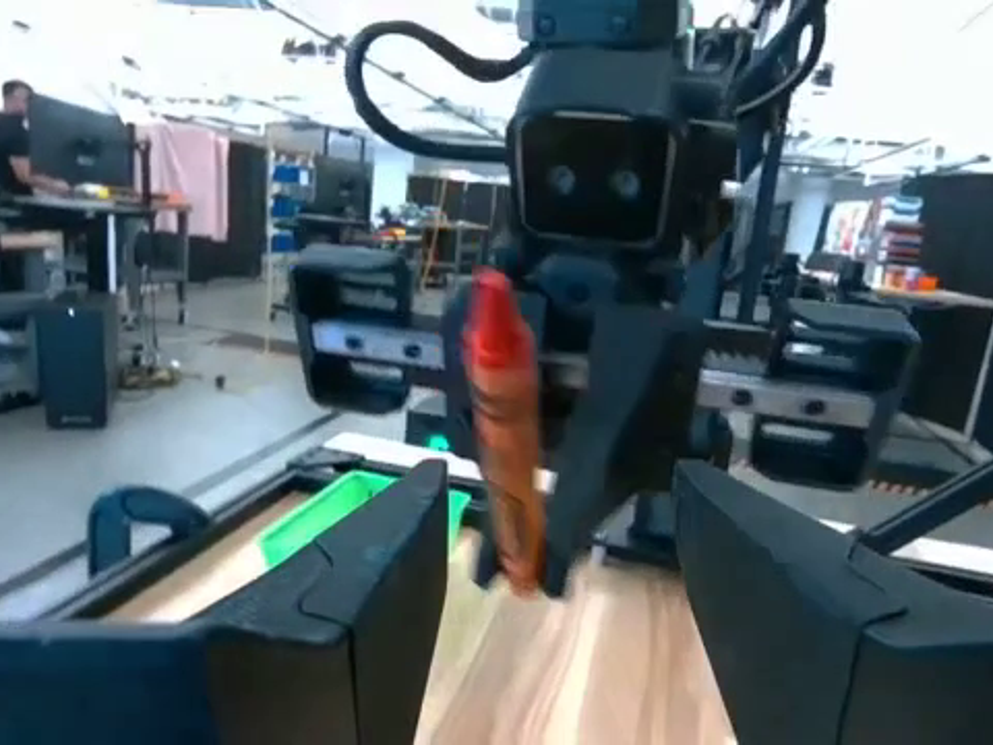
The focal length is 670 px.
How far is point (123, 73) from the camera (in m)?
4.845
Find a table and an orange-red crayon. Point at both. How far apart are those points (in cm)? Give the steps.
Table: pixel (555, 673), depth ≈ 44.2 cm
Orange-red crayon: pixel (503, 423), depth ≈ 10.5 cm
Difference across the image ≈ 19.1 cm
Depth difference = 44.2 - 10.5 = 33.7 cm
Straight-line distance = sqrt(difference across the image^2 + depth difference^2) = sqrt(19.1^2 + 33.7^2) = 38.7 cm
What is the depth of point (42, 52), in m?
4.607
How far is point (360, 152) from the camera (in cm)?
528.7
